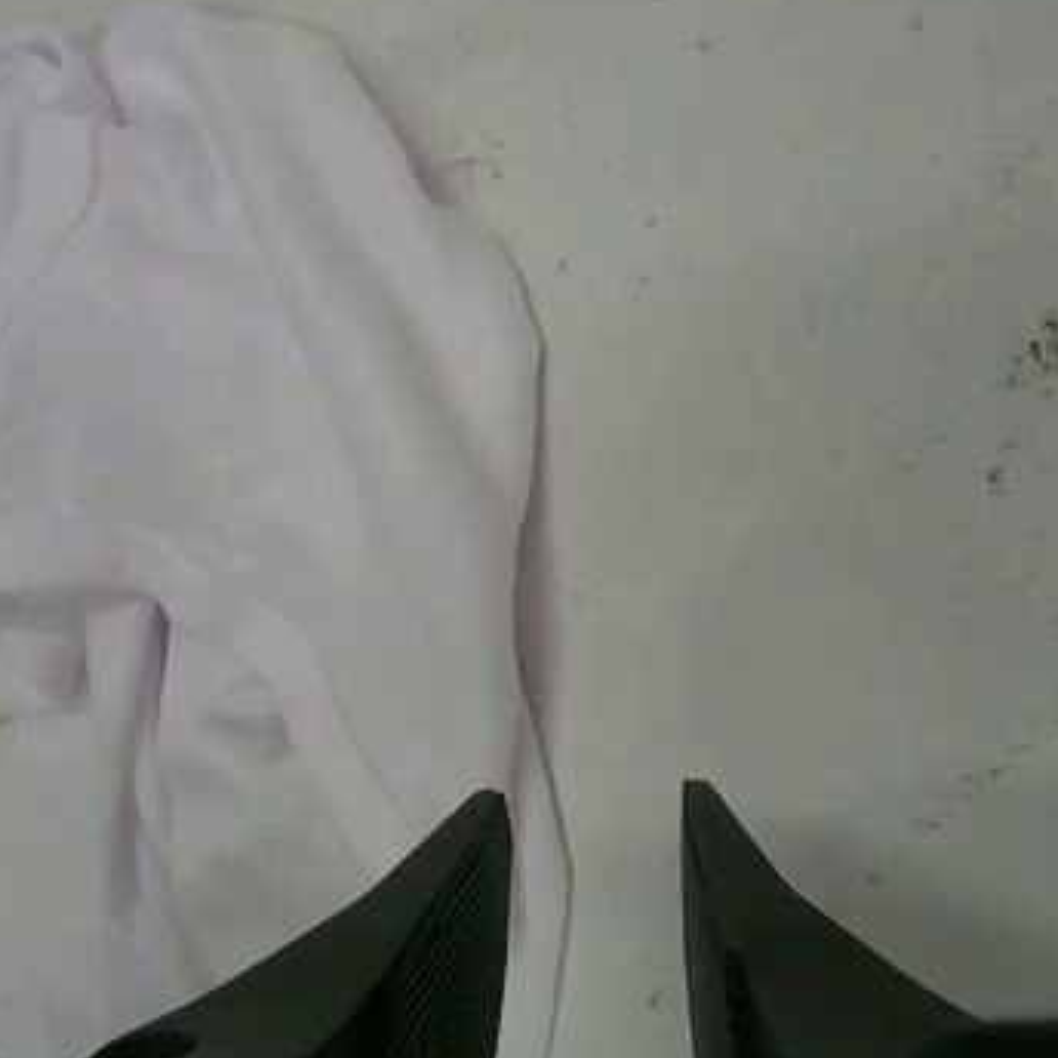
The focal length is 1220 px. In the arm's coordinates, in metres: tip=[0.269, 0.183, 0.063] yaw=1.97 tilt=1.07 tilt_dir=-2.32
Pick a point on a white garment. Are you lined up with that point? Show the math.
White garment: at (213, 490)
Spot straight below the gripper: (777, 795)
Error right in the image ≈ -0.120 m
Error up in the image ≈ 0.059 m
Image right, in the arm's axes = (cos(yaw), sin(yaw)) = (cos(1.97), sin(1.97)) = (-0.389, 0.921)
Image up, in the arm's axes = (-sin(yaw), cos(yaw)) = (-0.921, -0.389)
Move = error right * image right + error up * image up = -0.120 * (-0.389, 0.921) + 0.059 * (-0.921, -0.389) = (-0.008, -0.133) m
Goal = tip + move = (0.269, 0.183) + (-0.008, -0.133) = (0.261, 0.050) m
Length of the move = sqrt((-0.008)^2 + (-0.133)^2) = 0.133 m
Lined up (within 0.02 m)? 0.133 >= 0.02, so no
